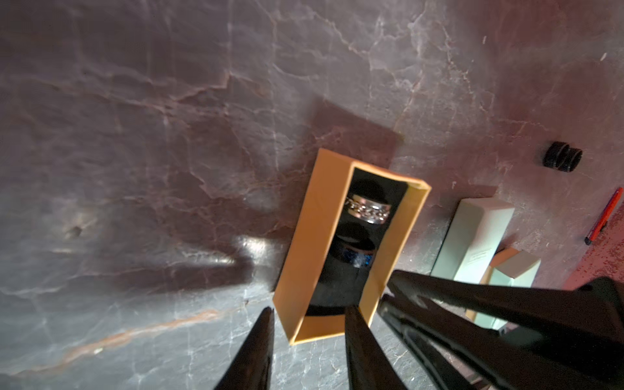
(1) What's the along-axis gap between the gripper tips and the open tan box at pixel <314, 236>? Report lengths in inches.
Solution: 0.5 inches
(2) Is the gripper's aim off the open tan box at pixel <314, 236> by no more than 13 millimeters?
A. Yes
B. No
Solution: B
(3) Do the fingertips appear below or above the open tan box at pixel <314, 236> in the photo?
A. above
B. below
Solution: B
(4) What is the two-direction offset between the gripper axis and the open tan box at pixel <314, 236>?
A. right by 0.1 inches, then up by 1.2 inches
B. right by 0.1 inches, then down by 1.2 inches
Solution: A
